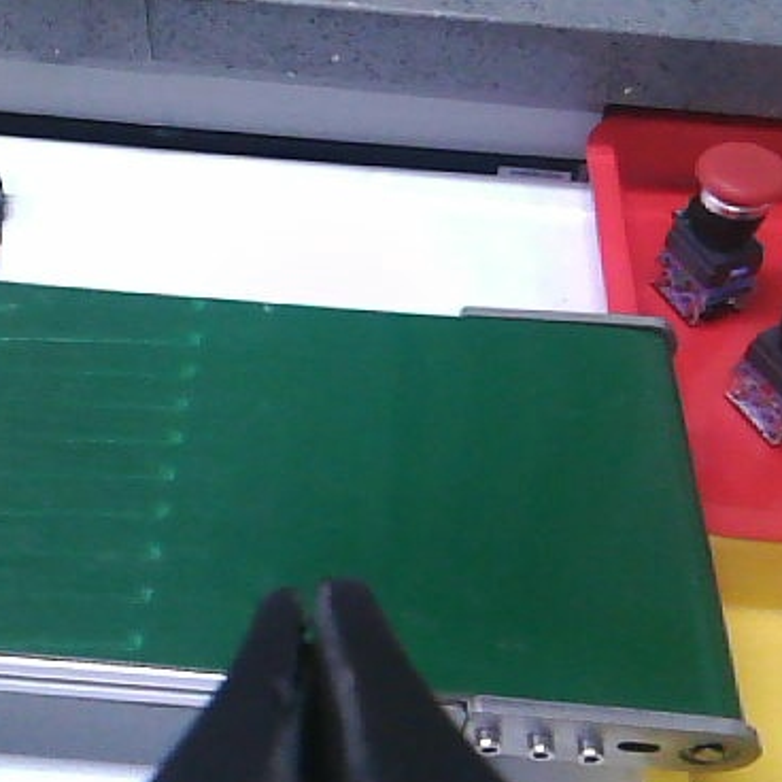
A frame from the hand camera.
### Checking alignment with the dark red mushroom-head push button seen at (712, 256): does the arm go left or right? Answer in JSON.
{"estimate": "right"}

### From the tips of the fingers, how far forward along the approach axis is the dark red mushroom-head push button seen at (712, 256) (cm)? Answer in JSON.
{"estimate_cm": 34.7}

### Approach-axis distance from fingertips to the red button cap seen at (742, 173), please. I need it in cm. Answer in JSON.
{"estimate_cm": 33.7}

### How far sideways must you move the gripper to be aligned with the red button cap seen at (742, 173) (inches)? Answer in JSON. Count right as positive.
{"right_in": 6.8}

